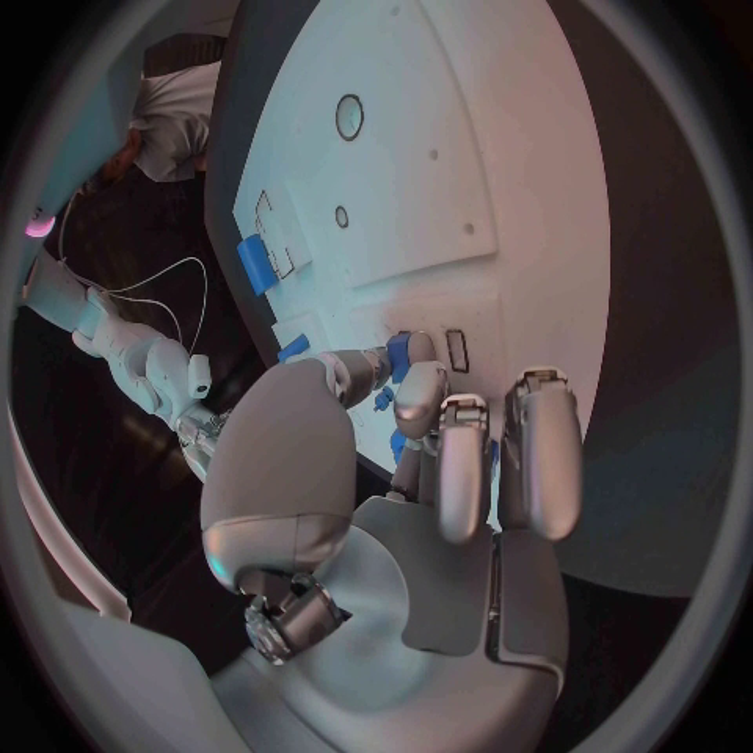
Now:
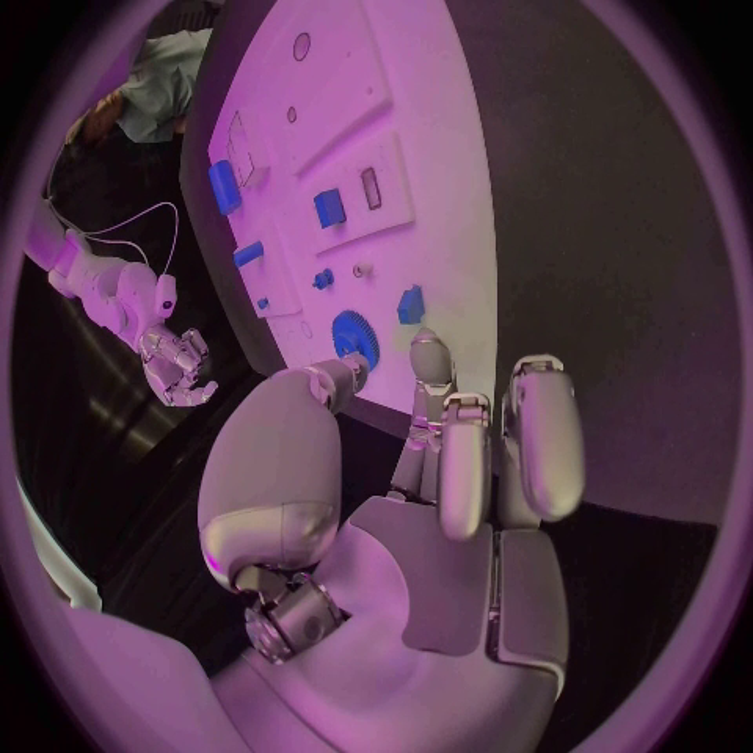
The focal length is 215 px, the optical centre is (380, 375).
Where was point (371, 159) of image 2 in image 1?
[462, 322]
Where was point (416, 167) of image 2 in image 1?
[518, 345]
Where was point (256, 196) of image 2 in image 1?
[296, 283]
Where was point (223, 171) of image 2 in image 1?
[254, 251]
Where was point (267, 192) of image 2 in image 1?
[310, 286]
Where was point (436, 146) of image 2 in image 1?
[549, 332]
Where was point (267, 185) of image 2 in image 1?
[310, 279]
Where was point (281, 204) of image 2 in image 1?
[330, 307]
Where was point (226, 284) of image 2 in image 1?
[262, 339]
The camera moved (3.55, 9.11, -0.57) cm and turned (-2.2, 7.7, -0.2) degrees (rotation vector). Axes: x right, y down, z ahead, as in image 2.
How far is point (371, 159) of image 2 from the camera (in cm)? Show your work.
In image 1: (462, 322)
Lens distortion: too large to triangulate
Depth by eye ≈ 11.9 cm
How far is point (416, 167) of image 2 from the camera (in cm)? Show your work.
In image 1: (518, 345)
Lens distortion: too large to triangulate
Depth by eye ≈ 11.2 cm
